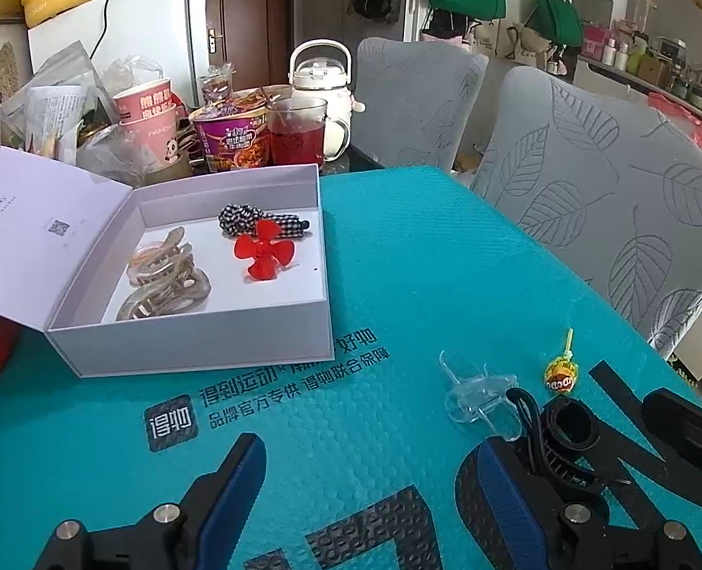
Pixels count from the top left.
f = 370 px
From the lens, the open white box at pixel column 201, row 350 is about 24 centimeters away.
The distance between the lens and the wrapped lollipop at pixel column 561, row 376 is 22 centimeters.
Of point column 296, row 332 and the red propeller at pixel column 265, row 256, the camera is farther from the red propeller at pixel column 265, row 256.
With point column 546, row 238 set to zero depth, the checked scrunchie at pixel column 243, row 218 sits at -12 centimeters.
